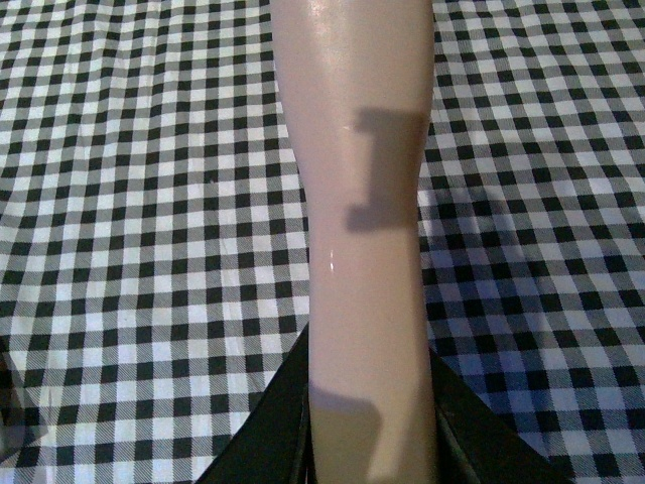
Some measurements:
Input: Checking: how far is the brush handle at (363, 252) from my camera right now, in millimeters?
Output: It's roughly 76 mm from the lens.
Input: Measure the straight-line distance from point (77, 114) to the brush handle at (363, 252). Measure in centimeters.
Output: Best guess: 30.7 cm.
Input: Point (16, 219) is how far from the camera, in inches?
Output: Point (16, 219) sits about 10.4 in away.
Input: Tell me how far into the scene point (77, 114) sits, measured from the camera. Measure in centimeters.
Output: That's 29.5 cm.
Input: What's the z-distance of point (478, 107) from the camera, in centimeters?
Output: I'd say 26.9 cm.
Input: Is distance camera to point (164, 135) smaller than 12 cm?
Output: no
